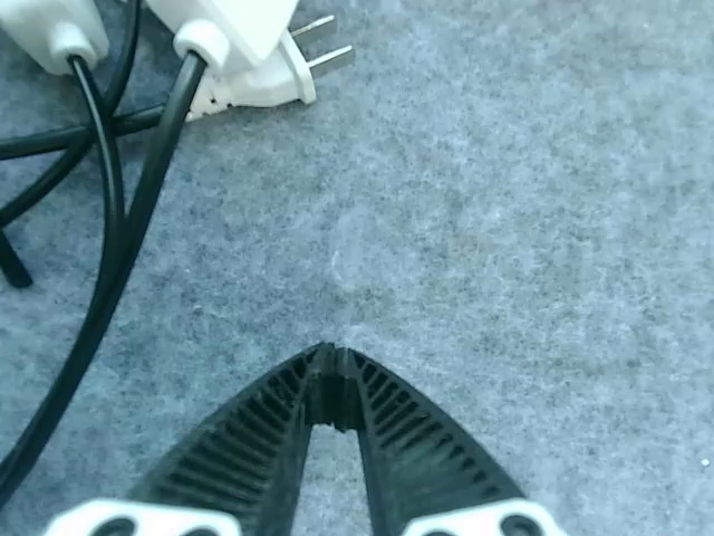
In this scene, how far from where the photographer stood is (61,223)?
0.137 metres

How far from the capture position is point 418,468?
0.285 feet

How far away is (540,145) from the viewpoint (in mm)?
153

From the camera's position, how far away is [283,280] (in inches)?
5.56

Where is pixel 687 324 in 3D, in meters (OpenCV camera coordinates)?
(0.096, 0.017, 0.151)

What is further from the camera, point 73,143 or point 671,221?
point 671,221

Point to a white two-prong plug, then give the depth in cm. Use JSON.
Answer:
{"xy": [262, 79], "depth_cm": 13.5}

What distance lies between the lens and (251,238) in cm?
14.2

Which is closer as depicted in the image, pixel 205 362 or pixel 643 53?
pixel 205 362

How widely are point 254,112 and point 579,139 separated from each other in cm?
9.8

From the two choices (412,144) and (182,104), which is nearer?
(182,104)

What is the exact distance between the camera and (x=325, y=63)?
0.483 ft

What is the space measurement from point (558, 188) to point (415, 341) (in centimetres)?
6.3

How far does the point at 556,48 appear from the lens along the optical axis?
0.518ft

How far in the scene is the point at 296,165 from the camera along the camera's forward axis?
5.70 inches

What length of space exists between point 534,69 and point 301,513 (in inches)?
5.72

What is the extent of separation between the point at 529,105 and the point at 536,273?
0.168 ft

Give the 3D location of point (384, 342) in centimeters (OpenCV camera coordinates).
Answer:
(0.5, 2.1, 14.2)
